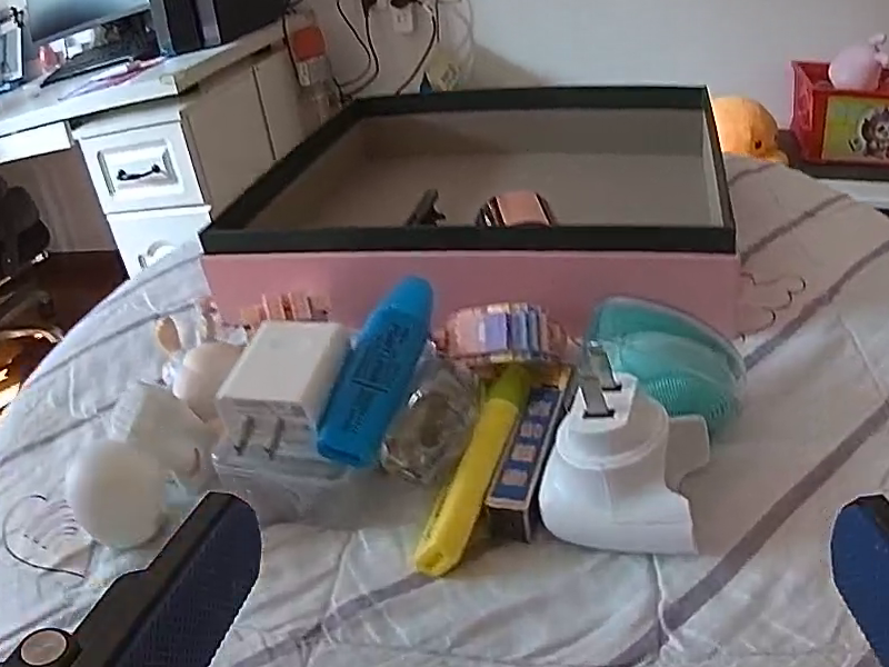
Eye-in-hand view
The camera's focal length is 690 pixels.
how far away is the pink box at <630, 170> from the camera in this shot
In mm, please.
485 mm.
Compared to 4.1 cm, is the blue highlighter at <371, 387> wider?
Nope.
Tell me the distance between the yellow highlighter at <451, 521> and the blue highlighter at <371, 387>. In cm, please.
6 cm.
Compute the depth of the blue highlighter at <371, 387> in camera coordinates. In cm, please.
25 cm.
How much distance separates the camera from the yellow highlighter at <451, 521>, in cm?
22 cm.
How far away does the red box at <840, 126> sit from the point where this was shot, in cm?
121 cm.
